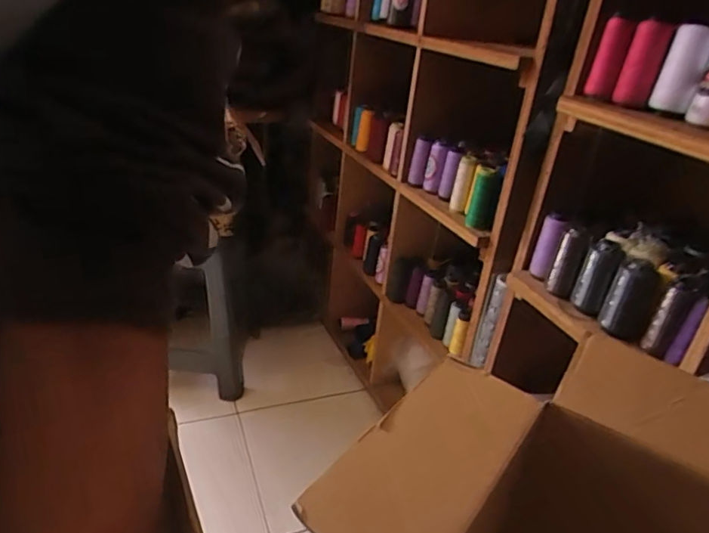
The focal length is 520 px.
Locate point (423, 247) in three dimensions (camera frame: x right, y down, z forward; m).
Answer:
(0.166, -0.045, 1.246)

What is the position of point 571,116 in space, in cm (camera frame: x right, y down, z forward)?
(30.7, -21.3, 73.3)

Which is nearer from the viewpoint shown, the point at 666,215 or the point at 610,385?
the point at 610,385

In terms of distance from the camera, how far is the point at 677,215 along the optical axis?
689 mm

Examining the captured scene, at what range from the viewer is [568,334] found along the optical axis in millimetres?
759

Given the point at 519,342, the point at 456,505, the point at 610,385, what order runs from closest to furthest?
the point at 456,505 → the point at 610,385 → the point at 519,342

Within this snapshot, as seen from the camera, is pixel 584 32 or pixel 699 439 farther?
pixel 584 32

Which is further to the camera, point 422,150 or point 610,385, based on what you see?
point 422,150

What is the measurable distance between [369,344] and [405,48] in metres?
0.81

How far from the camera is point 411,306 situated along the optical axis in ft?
4.29

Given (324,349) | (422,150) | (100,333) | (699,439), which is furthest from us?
(324,349)

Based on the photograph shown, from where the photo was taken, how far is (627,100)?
67.4 centimetres

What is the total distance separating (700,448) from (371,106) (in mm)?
1052

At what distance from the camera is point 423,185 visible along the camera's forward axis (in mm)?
1155

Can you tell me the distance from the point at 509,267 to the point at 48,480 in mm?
808

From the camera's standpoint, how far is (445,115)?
1.08m

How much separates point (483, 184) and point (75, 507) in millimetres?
877

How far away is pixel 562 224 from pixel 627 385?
27.6 centimetres

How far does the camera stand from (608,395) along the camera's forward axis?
657 mm

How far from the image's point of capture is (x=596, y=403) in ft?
2.23

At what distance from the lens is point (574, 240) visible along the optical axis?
2.542 feet

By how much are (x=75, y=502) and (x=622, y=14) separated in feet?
2.52

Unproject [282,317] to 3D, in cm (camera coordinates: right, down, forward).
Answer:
(-25.0, 17.8, 182.1)
